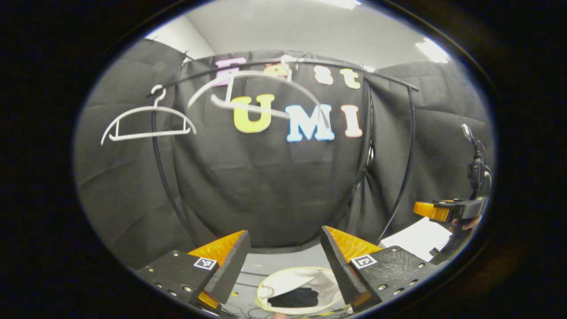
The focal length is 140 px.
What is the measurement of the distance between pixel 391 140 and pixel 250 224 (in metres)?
1.078

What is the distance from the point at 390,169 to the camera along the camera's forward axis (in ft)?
2.207

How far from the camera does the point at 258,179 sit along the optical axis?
0.769 m

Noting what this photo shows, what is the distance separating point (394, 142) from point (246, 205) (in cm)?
101.6

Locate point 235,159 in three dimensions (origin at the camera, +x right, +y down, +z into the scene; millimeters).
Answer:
(-258, -14, 733)

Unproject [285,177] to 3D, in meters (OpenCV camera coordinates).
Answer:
(0.010, 0.097, 0.773)

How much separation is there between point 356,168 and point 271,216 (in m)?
0.635

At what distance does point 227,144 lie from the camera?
2.335ft

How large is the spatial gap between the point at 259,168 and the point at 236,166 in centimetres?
12.7

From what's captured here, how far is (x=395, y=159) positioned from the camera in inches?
26.44

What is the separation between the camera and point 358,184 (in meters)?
0.839

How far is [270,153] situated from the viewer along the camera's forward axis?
0.746m

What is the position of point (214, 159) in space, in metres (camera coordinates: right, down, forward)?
(-0.379, -0.011, 0.711)

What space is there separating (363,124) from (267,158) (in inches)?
24.94

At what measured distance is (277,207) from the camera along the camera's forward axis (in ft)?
2.655

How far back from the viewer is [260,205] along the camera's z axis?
797 millimetres

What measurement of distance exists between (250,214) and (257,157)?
0.409 m

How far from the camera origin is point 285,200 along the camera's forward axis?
80.2 cm
